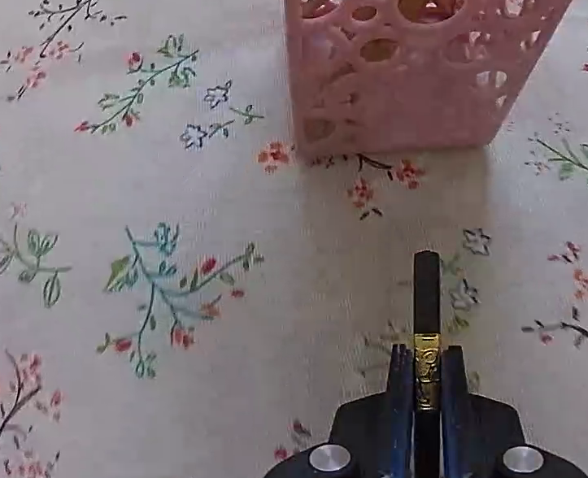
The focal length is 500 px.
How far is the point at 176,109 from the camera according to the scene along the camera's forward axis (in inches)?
6.90

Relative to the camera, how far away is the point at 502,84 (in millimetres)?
131

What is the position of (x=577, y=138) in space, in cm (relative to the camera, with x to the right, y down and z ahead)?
(10.4, -3.9, 16.3)

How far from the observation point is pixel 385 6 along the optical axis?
0.334ft

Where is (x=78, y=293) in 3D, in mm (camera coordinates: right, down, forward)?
(-71, 17, 152)

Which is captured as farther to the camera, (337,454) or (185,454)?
(185,454)

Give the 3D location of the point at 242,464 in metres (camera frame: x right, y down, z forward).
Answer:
(-0.017, 0.063, 0.132)

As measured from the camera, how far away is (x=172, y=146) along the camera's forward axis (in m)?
0.17

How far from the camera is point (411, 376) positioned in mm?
107

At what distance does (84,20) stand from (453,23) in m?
0.17

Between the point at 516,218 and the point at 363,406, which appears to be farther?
the point at 516,218

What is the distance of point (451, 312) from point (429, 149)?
0.06m

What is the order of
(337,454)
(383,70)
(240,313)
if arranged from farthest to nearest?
(240,313) → (383,70) → (337,454)

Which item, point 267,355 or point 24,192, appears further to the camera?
point 24,192

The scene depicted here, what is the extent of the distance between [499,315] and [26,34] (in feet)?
0.76

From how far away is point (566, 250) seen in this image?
0.15m

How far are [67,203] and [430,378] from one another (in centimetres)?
13.2

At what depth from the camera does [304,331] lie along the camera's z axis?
0.14m

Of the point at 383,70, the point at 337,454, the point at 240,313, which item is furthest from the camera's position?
the point at 240,313

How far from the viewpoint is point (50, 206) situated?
0.16 meters

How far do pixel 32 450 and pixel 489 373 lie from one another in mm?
146

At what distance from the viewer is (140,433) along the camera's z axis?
0.14 metres

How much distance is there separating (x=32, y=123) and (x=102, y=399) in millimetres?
110
